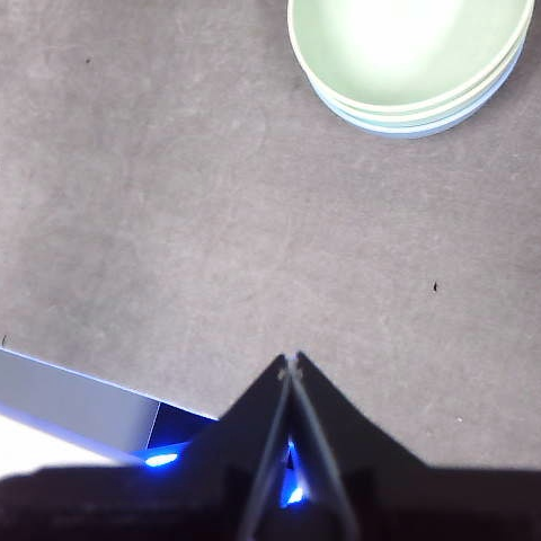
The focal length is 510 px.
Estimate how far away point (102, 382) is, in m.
0.406
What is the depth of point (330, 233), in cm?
36.8
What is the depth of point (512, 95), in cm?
34.6
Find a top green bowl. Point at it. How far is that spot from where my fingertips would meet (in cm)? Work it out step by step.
Where the fingertips would meet: pixel (291, 366), depth ≈ 13.4 cm
Top green bowl: pixel (379, 55), depth ≈ 37.4 cm
Ahead = object depth - fingertip depth = 37.4 - 13.4 = 24.0 cm
Right of the fingertips ≈ 6.4 cm
Down from the fingertips ≈ -18.2 cm
Total distance = √(ahead² + right² + down²) = √(24.0² + 6.4² + (-18.2)²) = 30.8 cm
